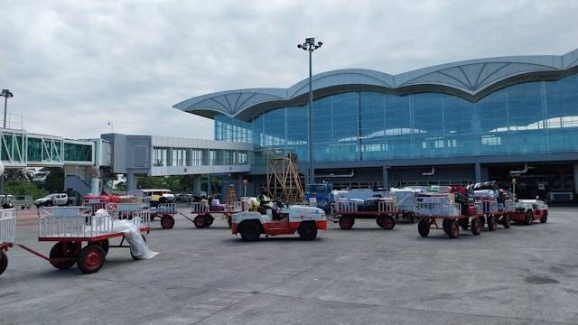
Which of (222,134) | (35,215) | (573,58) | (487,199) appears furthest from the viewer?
(222,134)

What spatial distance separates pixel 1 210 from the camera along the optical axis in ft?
30.0

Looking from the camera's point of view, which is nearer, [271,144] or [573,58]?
[573,58]

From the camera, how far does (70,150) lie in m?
36.7

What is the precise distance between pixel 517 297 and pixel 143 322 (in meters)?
6.00

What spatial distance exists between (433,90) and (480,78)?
5.65 meters

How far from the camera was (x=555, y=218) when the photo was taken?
26.8m

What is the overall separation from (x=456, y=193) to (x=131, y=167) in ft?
109

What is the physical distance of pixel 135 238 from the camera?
1161cm

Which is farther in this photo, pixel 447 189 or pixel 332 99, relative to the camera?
pixel 332 99

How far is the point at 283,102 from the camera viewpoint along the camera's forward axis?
199 ft

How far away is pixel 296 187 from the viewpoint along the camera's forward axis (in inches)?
1724

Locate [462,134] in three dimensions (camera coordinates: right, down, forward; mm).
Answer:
(20160, -3194, 51156)

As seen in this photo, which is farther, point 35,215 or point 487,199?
point 35,215

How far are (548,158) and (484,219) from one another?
3210 centimetres

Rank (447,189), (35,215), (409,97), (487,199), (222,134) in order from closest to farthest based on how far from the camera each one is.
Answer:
(487,199), (447,189), (35,215), (409,97), (222,134)

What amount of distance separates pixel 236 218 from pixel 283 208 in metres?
1.76

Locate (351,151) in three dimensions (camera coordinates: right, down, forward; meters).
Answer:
(8.03, -1.44, 56.41)

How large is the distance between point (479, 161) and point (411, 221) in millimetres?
28362

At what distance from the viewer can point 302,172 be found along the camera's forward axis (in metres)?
57.4

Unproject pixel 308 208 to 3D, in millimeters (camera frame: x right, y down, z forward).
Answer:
(701, 1648, 15938)

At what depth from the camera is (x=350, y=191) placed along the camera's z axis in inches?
1033

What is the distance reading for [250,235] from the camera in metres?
16.0
